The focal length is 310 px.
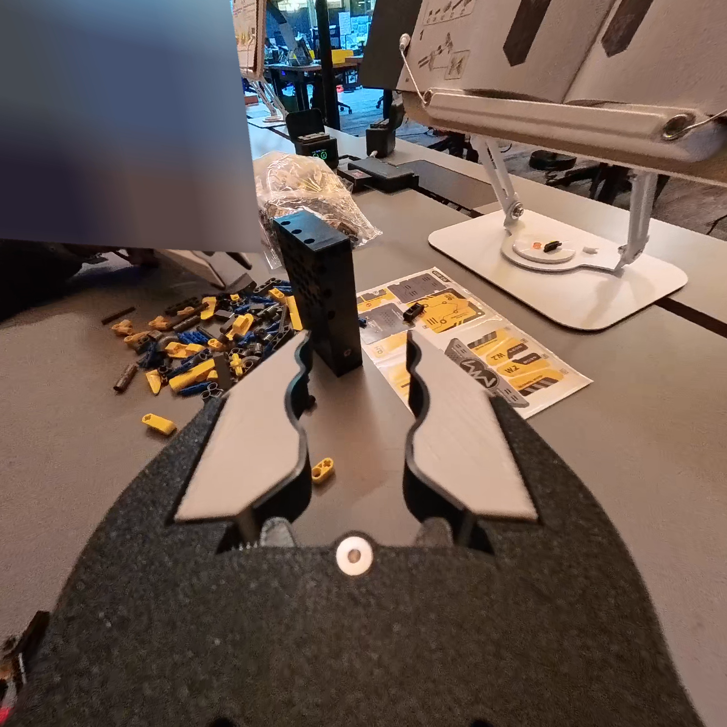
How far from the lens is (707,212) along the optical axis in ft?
6.34

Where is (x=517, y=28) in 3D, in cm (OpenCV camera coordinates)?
(10.3, -22.3, 20.3)

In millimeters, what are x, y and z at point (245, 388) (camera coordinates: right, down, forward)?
(-37, 8, 97)

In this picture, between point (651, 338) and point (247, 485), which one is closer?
point (247, 485)

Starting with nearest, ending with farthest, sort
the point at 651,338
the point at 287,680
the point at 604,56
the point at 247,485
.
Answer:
the point at 287,680
the point at 247,485
the point at 604,56
the point at 651,338

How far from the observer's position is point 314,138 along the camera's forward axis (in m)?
0.57

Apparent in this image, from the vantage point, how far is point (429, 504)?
72 mm

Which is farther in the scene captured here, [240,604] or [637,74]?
[637,74]

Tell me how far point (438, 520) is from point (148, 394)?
9.92 inches

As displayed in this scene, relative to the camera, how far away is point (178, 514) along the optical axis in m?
0.06

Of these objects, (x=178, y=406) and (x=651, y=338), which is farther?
(x=651, y=338)

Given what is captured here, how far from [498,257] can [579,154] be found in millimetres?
140

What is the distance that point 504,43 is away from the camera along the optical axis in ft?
0.69

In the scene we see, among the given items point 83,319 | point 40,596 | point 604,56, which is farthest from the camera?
point 83,319

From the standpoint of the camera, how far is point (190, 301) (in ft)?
1.01

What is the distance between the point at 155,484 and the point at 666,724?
9.2 centimetres

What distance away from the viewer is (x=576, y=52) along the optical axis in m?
0.18

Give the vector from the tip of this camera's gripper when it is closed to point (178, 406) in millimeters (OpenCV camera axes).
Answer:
(-138, 47, 74)

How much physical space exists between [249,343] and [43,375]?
17.2 centimetres

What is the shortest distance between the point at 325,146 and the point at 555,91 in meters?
0.50

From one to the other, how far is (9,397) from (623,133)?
0.46 metres

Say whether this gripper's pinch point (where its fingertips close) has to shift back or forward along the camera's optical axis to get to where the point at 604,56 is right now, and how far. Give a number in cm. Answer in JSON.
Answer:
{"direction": "forward", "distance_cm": 2.0}

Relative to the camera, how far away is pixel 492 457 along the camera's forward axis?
75 mm

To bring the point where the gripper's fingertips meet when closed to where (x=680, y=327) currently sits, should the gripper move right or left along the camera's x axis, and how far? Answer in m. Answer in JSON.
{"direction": "right", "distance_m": 0.263}

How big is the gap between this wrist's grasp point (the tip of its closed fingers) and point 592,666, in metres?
0.13

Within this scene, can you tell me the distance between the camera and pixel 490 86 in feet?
0.72

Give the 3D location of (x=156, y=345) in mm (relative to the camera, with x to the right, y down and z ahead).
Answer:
(-178, -15, 263)
